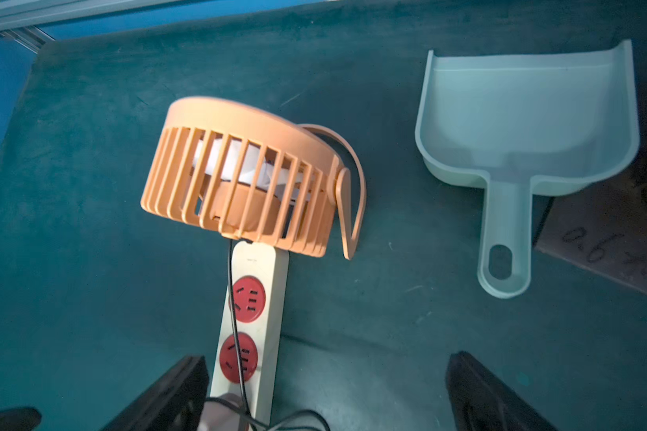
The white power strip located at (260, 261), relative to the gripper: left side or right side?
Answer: Hmm, left.
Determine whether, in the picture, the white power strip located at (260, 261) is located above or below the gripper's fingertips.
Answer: In the picture, the white power strip located at (260, 261) is above the gripper's fingertips.
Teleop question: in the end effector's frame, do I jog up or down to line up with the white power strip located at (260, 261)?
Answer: Move the gripper down.
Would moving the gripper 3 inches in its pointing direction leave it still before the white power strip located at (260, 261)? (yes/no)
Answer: yes
